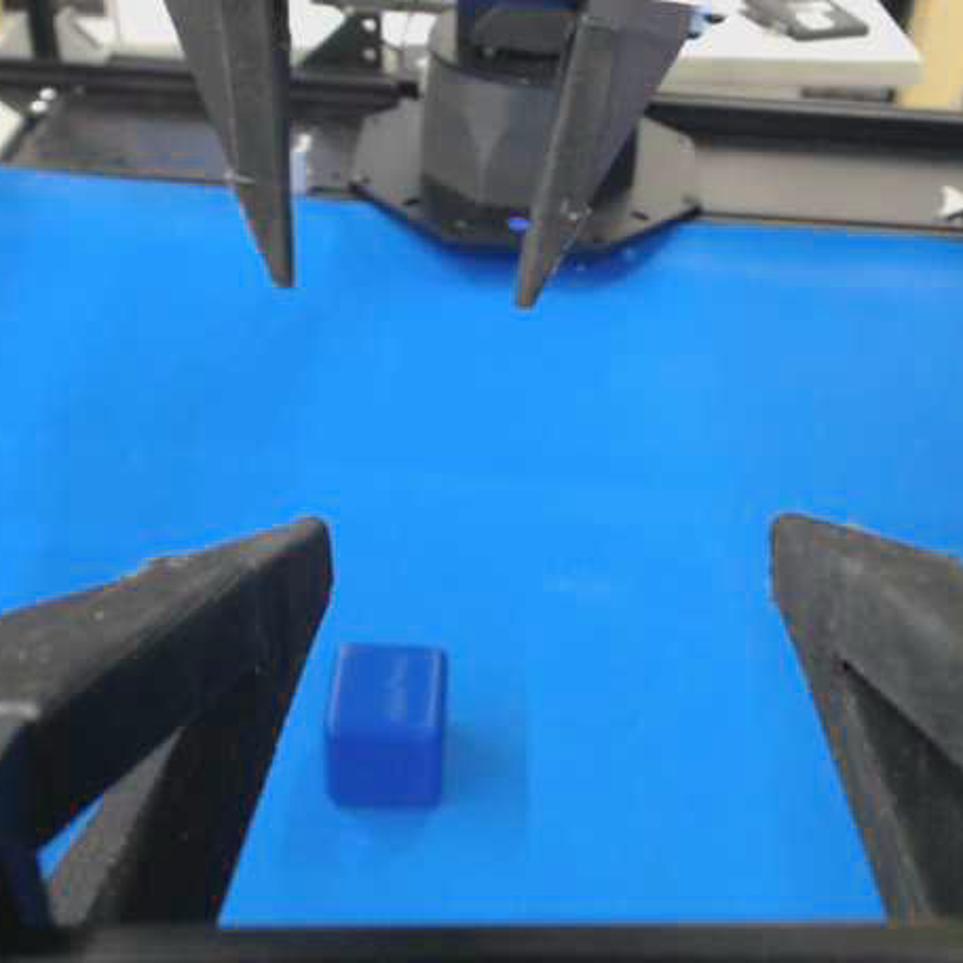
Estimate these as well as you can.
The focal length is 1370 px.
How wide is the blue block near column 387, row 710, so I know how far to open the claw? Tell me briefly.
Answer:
Roughly 37 millimetres.
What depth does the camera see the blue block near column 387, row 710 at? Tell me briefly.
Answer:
Roughly 440 millimetres.
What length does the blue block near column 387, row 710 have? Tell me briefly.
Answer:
Approximately 54 millimetres.
